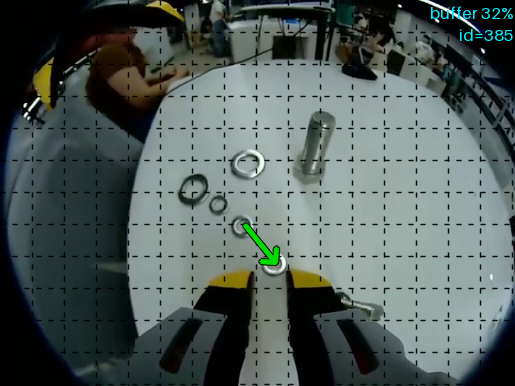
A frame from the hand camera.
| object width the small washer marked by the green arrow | 1.9 centimetres |
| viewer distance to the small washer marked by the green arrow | 12.8 centimetres |
